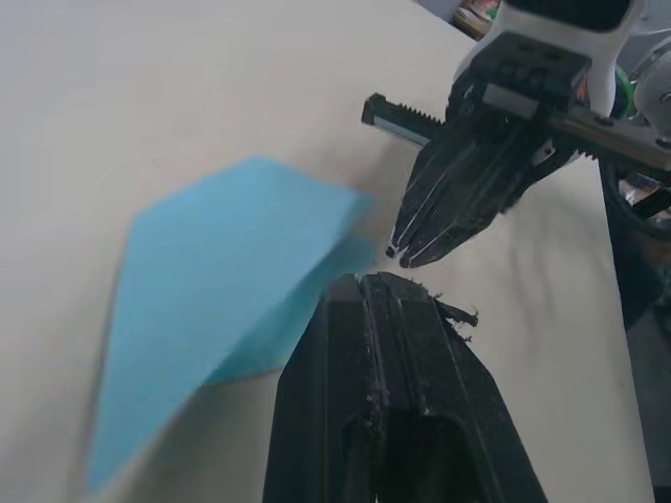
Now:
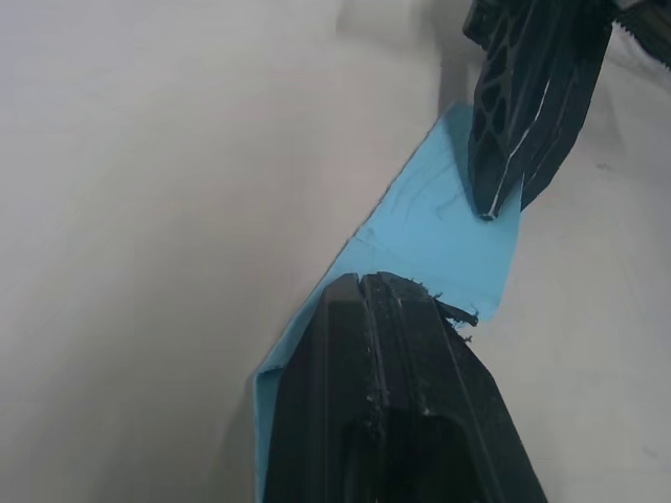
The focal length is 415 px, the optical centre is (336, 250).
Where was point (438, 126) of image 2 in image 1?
hidden
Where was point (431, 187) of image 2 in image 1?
hidden
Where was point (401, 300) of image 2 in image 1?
on the gripper
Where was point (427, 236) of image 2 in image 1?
hidden
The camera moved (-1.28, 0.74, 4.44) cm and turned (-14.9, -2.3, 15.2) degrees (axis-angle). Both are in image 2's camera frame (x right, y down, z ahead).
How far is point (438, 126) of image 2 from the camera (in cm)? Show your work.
Same point in image 1: hidden, so can't triangulate
Estimated depth ≈ 13.5 cm
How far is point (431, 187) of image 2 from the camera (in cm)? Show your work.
Same point in image 1: hidden, so can't triangulate
Estimated depth ≈ 12.4 cm
